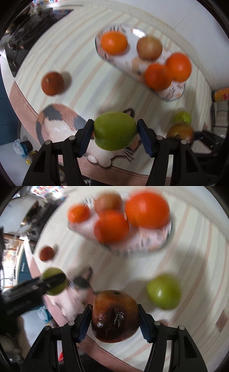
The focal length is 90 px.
Compute the depth of the glossy dark-brown bruised apple at pixel <115, 316> in camera coordinates. Use mm.
81 millimeters

Compute the depth of pixel <157, 269> in camera coordinates. Use mm.
147 millimeters

Compute the depth of pixel <131, 281> in camera coordinates. Use mm.
163 millimeters

Compute the depth of pixel <157, 237> in camera coordinates. Use mm.
129 millimeters

Compute the depth of pixel <139, 295> in camera coordinates. Use mm.
159 millimeters

Compute the depth of pixel <164, 277> in camera coordinates. Use mm.
108 millimeters

Say the depth of pixel <85, 224>. Use mm.
192 millimeters

